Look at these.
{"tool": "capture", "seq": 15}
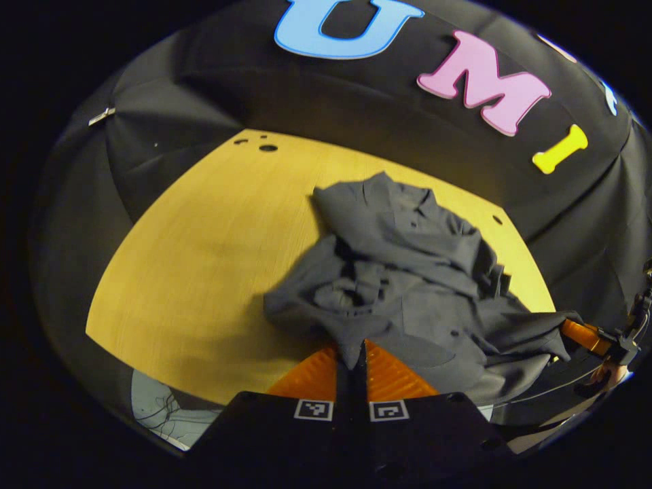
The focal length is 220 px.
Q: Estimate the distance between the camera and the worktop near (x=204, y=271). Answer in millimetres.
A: 277 mm
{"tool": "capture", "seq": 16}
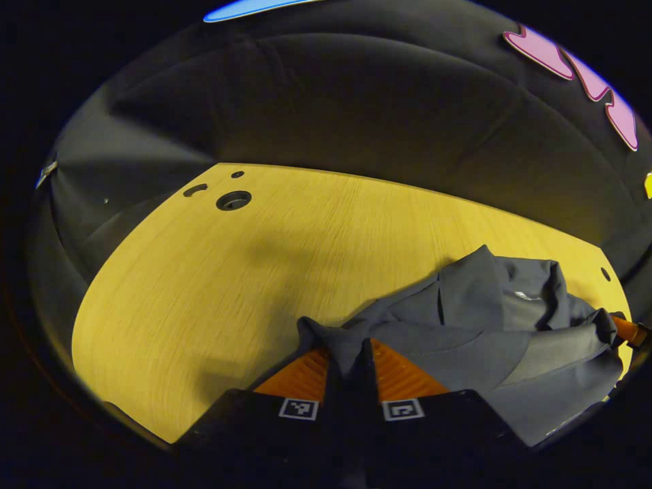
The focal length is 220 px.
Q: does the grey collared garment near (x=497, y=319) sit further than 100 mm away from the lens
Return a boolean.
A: True
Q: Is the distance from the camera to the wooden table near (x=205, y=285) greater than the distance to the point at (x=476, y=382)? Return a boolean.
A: True
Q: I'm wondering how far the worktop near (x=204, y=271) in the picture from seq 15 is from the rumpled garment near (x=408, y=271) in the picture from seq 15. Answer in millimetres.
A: 298 mm
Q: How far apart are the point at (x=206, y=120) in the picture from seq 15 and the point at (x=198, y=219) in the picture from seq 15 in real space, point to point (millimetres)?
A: 488 mm
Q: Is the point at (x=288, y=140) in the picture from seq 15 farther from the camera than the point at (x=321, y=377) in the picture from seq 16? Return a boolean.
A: True
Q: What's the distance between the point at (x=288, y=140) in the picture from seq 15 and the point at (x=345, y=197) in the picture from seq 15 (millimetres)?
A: 381 mm
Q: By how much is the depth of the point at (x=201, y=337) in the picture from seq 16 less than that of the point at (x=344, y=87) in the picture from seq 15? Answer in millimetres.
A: 285 mm
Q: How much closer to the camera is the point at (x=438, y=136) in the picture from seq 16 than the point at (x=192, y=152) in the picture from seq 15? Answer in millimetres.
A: 357 mm
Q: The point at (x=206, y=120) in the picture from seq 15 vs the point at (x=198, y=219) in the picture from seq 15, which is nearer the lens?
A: The point at (x=198, y=219) in the picture from seq 15
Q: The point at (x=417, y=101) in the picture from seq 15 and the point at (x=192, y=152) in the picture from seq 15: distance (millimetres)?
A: 727 mm
